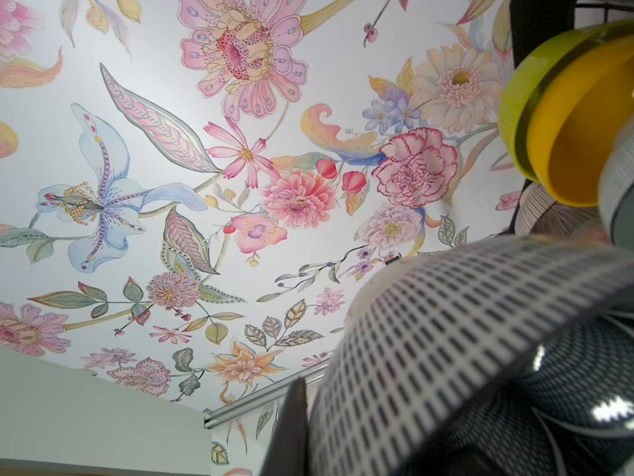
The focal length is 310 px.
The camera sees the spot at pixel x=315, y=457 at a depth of 6.8 cm.
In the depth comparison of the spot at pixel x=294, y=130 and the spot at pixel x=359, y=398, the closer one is the spot at pixel x=359, y=398.
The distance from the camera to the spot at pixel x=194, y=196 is 44.7 cm.
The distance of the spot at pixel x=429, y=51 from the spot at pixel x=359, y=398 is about 40.9 cm.
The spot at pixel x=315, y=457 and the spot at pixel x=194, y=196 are 42.9 cm apart.
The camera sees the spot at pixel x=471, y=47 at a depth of 37.3 cm.
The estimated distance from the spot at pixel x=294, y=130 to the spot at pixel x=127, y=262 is 33.5 cm.
